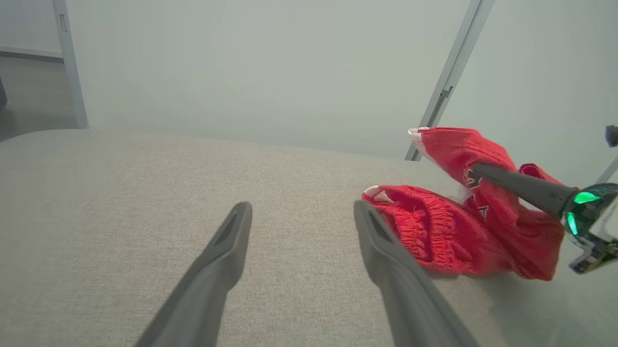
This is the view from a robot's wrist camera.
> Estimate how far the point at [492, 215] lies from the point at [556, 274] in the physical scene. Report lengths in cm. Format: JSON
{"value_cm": 15.1}
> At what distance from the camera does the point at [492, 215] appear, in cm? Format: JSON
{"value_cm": 24.4}
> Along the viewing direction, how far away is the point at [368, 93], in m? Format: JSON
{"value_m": 0.754}
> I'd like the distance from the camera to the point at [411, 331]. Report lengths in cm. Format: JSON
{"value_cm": 5.8}
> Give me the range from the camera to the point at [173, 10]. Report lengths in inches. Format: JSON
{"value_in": 22.4}
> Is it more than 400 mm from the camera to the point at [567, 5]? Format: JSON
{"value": true}
